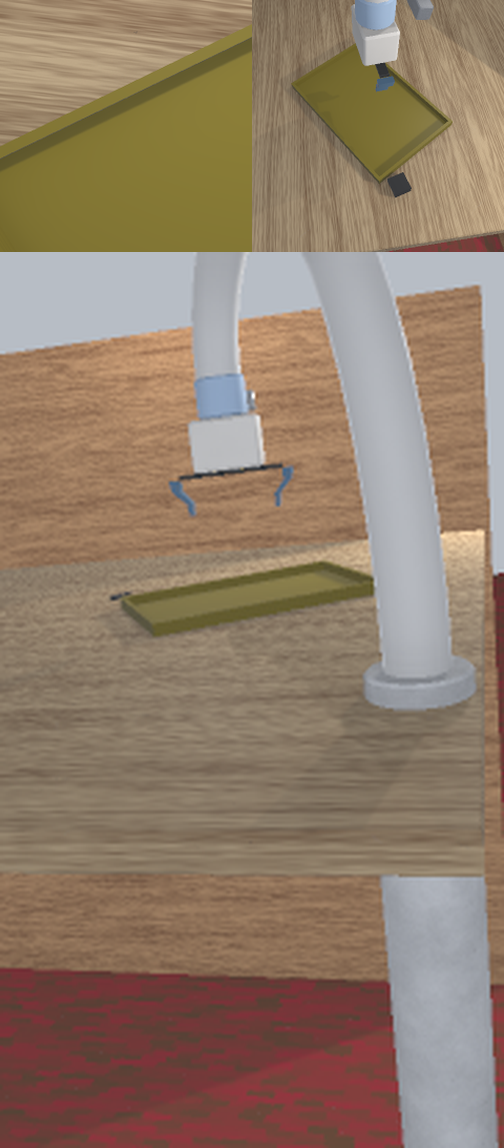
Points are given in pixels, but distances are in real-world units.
Operator: How far apart, point to point, are the point at (214, 84) and the point at (251, 114)? Reply in plain English.
Robot: The direct distance between the point at (214, 84) and the point at (251, 114) works out to 0.028 m.
Operator: How far apart, point to point, are the point at (143, 117) and the point at (101, 95)? Reply in plain English.
Robot: The direct distance between the point at (143, 117) and the point at (101, 95) works out to 0.028 m.
Operator: How far apart, point to point, are the point at (104, 64) and the point at (96, 204)? Reply in plain English.
Robot: The direct distance between the point at (104, 64) and the point at (96, 204) works out to 0.085 m.
Operator: Find the depth of the point at (96, 204). Reply in plain English.
Robot: Measured from the camera, the point at (96, 204) is 0.246 m away.
Operator: Give me the range from the camera to the point at (214, 84). Reply in plain English.
Robot: The distance between the lens and the point at (214, 84) is 0.215 m.
